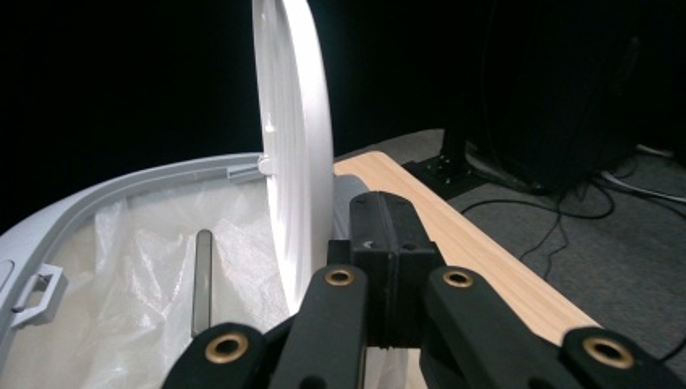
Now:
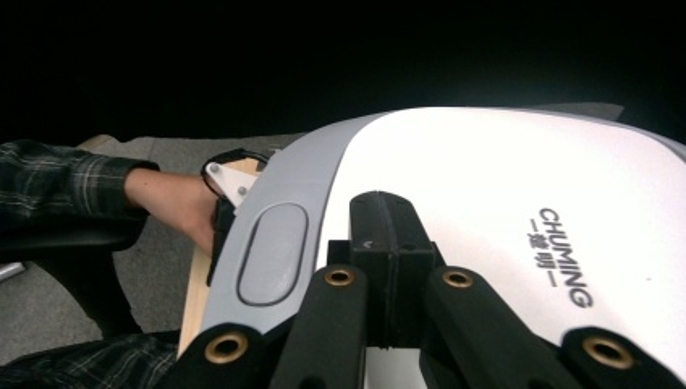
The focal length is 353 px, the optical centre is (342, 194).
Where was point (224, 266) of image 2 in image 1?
moved
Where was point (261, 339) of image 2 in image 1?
on the gripper
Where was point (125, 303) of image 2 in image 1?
out of view
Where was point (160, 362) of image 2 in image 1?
out of view
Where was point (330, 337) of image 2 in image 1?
on the gripper
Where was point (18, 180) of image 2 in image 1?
out of view
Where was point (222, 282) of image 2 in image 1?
moved
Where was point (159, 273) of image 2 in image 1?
out of view
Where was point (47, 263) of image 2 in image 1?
out of view
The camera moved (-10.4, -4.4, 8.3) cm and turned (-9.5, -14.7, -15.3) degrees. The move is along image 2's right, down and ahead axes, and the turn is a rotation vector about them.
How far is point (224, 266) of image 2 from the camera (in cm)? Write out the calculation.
In image 1: it moved, so can't triangulate
Estimated depth ≈ 12.7 cm
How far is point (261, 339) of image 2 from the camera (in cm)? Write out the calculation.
In image 1: it moves with the camera, so can't triangulate
Estimated depth ≈ 5.9 cm
